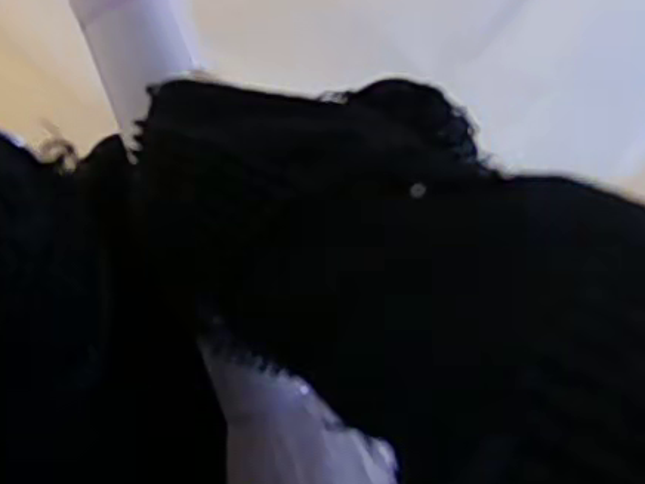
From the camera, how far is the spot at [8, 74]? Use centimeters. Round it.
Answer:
Around 37 cm.
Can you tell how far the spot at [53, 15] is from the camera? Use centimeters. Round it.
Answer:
About 37 cm.
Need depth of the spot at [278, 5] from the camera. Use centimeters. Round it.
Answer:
That's 38 cm.
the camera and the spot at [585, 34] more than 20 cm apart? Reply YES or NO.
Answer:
YES
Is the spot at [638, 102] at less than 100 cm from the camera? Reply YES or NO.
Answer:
YES
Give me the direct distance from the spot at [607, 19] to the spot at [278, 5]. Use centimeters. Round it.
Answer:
Best guess: 16 cm.
